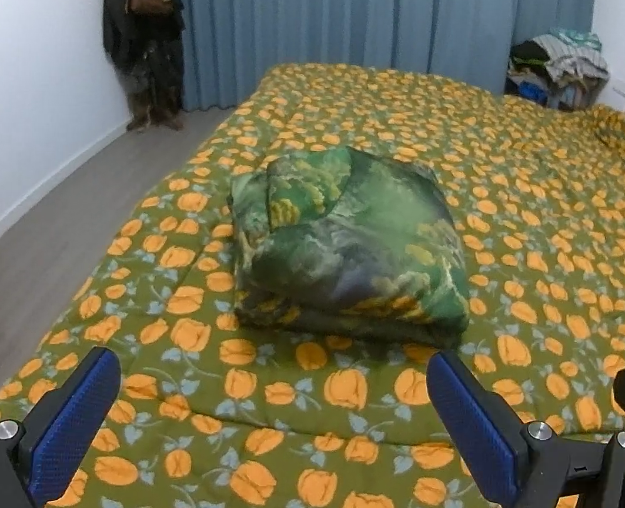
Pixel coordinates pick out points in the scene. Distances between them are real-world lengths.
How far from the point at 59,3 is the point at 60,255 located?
1.380 meters

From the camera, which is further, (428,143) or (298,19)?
(298,19)

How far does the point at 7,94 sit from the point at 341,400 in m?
1.854

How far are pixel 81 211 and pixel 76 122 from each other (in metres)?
0.673

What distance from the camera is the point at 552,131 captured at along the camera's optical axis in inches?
43.74

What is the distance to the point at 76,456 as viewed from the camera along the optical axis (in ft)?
0.219

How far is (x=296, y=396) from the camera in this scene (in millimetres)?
299

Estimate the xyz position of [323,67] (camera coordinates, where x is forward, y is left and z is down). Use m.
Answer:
(1.378, -0.062, -0.777)

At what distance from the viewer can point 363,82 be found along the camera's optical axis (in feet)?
4.157

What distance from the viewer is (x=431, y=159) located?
744 millimetres

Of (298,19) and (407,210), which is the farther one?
(298,19)

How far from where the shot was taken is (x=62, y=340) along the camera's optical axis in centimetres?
33.4

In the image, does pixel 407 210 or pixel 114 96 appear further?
pixel 114 96

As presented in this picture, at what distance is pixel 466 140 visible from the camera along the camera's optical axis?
2.863 ft

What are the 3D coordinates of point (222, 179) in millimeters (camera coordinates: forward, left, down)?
(604, 154, -129)

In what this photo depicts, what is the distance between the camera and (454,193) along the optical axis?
24.36 inches

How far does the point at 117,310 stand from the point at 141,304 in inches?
1.22
